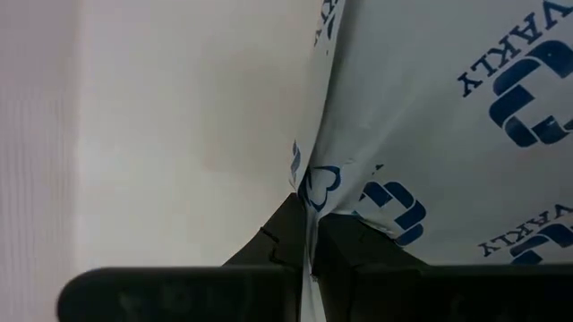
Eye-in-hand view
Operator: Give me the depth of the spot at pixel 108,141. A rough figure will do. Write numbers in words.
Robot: seven inches
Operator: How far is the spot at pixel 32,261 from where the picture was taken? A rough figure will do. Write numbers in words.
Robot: seven inches
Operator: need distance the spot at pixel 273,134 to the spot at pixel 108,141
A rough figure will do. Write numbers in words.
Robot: four inches
